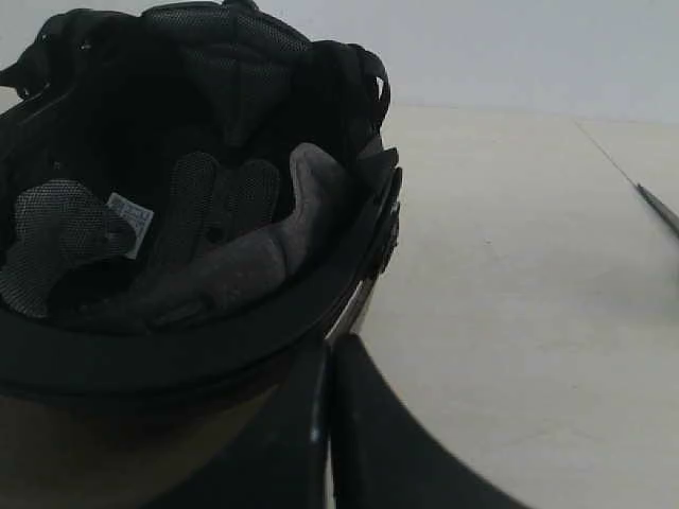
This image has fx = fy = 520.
Point (394, 63) is further than the visor @ (118, 446) by how much?
15.0 inches.
Can you measure the black helmet @ (203, 212) to point (71, 15)?
5.5 inches.
Estimate the camera's range to the padding @ (213, 239).
14.1 inches.
